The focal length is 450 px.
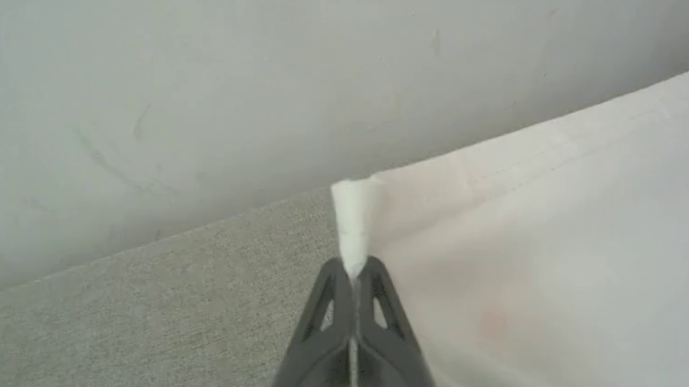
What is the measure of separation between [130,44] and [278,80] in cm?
9.7

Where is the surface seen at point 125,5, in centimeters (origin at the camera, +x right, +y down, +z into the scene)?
(-12.7, -10.9, 26.7)

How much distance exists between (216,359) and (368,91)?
237 millimetres

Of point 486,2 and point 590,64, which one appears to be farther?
point 590,64

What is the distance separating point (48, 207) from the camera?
1.174ft

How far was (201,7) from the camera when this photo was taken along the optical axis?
0.281 meters

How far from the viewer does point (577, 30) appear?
1.238ft

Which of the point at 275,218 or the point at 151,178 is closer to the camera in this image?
the point at 275,218

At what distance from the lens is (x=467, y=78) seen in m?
0.382

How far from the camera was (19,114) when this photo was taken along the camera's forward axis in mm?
298

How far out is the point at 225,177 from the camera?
0.385m

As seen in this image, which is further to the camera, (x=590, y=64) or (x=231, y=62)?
(x=590, y=64)

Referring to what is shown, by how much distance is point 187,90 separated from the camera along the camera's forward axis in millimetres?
319

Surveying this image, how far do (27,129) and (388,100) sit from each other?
25.8 centimetres

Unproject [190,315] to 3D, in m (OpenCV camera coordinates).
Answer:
(-0.076, 0.060, 0.223)

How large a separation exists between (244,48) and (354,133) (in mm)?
121

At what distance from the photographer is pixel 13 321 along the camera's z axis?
24.0 cm

